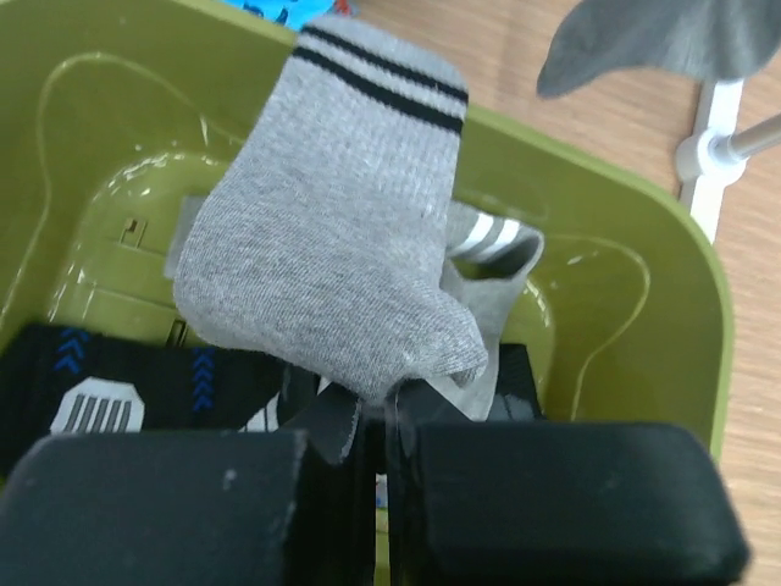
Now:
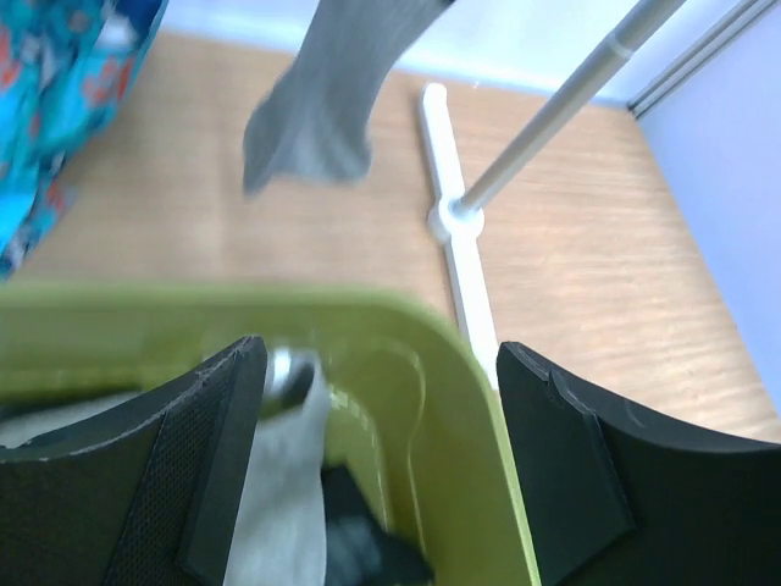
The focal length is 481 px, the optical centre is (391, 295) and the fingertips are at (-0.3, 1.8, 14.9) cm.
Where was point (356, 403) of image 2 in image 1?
[544, 303]
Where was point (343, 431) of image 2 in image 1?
[523, 322]
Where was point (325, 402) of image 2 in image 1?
[522, 285]
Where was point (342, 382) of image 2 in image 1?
[536, 278]
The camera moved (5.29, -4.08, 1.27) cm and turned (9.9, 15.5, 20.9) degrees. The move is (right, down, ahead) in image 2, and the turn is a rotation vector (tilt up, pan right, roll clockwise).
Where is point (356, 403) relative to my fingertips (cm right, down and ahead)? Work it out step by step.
Match in image 1: (544, 303)
Lens distortion: small
Without the rotation = (544, 303) rotated by (-9.9, -15.5, -20.9) degrees = (420, 353)
Parallax in x = 420 − 356 = 64 px
Pixels from centre = 420 − 391 = 29 px
Depth = (focal length × move right − pixels from centre × move ahead) ÷ parallax = (481 × 5.29 − 29 × 1.27) ÷ 64 = (2544.49 − 36.83) ÷ 64 = 2507.66 ÷ 64 = 39.2 cm
Right of the camera = (x − centre x) × depth ÷ focal length = (356 − 391) × 39.2 ÷ 481 = -2.9 cm
Down from the camera = (y − centre y) × depth ÷ focal length = (403 − 295) × 39.2 ÷ 481 = 8.8 cm
Offset = (right, down, depth) − fingertips = (-2.9, 8.8, 39.2) − (-0.3, 1.8, 14.9) = (-2.6, 7.0, 24.3) cm
Between the fingers? no
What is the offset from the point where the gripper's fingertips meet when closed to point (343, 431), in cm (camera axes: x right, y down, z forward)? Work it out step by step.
Match in image 1: (523, 322)
Lens distortion: small
Without the rotation = (523, 322) rotated by (-9.9, -15.5, -20.9) degrees = (409, 378)
Parallax in x = 409 − 343 = 66 px
Pixels from centre = 409 − 391 = 18 px
Depth = (focal length × move right − pixels from centre × move ahead) ÷ parallax = (481 × 5.29 − 18 × 1.27) ÷ 66 = (2544.49 − 22.86) ÷ 66 = 2521.63 ÷ 66 = 38.2 cm
Right of the camera = (x − centre x) × depth ÷ focal length = (343 − 391) × 38.2 ÷ 481 = -3.8 cm
Down from the camera = (y − centre y) × depth ÷ focal length = (431 − 295) × 38.2 ÷ 481 = 10.8 cm
Offset = (right, down, depth) − fingertips = (-3.8, 10.8, 38.2) − (-0.3, 1.8, 14.9) = (-3.5, 9.0, 23.3) cm
Between the fingers? no
